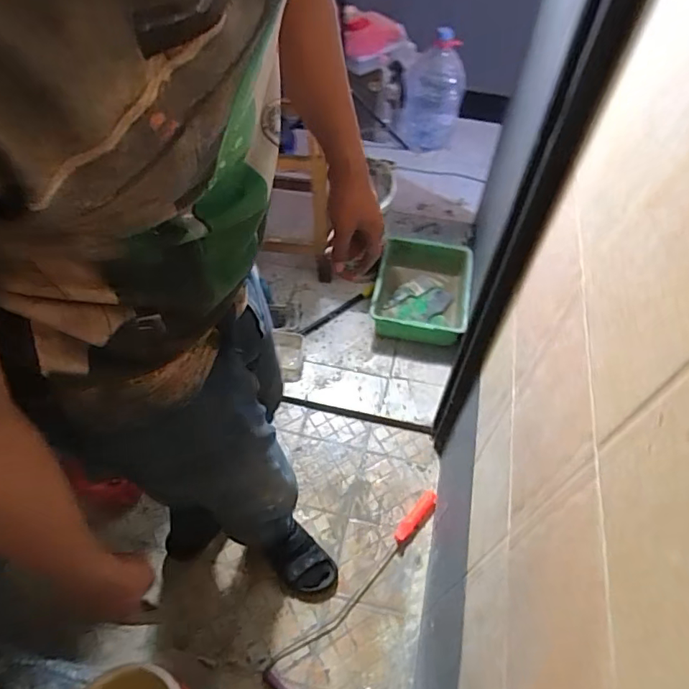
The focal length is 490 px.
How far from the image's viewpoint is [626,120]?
0.489 m

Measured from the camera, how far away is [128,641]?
3.820 ft

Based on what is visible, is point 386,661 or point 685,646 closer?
point 685,646

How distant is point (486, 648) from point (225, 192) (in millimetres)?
609

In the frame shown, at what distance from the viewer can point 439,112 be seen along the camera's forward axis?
221.2cm

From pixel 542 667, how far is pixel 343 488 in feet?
3.373

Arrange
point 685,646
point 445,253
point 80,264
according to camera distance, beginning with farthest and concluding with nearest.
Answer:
point 445,253
point 80,264
point 685,646

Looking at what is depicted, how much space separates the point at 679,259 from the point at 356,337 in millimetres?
1383

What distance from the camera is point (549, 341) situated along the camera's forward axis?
600 mm

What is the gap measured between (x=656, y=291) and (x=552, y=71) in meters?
1.173

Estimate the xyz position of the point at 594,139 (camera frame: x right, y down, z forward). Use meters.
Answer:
(0.292, -0.239, 0.573)

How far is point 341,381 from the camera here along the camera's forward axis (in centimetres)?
160.1

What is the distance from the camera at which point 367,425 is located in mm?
1527

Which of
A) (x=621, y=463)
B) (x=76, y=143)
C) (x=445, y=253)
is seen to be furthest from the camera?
(x=445, y=253)

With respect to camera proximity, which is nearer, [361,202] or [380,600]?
[361,202]

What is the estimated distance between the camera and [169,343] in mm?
429

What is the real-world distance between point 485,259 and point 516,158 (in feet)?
1.073

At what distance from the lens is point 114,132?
0.638 ft

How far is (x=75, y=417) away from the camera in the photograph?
474mm

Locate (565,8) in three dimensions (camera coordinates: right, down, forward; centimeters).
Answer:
(53.4, -80.9, 119.4)

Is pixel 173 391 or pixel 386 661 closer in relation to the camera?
pixel 173 391

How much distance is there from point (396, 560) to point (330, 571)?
0.178 meters

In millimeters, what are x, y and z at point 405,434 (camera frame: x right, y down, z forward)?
(190, 278, 1506)
